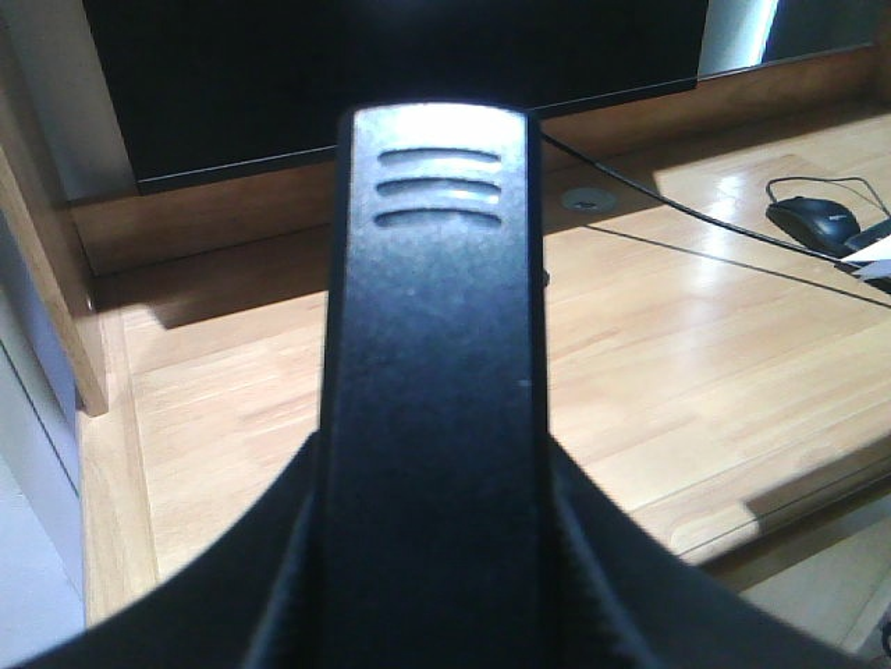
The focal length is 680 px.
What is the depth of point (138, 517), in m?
0.477
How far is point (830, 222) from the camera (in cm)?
73.4
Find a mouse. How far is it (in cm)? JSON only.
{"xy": [822, 223], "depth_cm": 73.5}
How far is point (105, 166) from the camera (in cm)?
68.4
